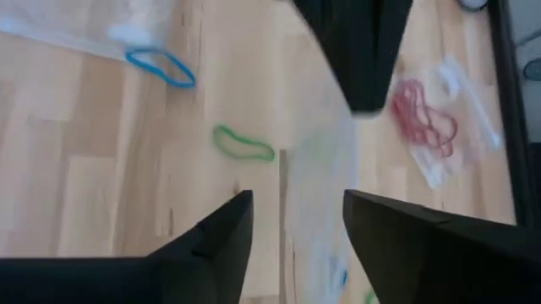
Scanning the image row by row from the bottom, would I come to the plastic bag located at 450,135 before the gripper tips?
No.
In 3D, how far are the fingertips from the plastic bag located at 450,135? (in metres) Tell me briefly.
I'd put it at 0.381 m.
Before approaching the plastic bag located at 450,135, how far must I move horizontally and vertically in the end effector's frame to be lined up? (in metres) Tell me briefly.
The gripper should go 0.248 m right and 0.057 m down.
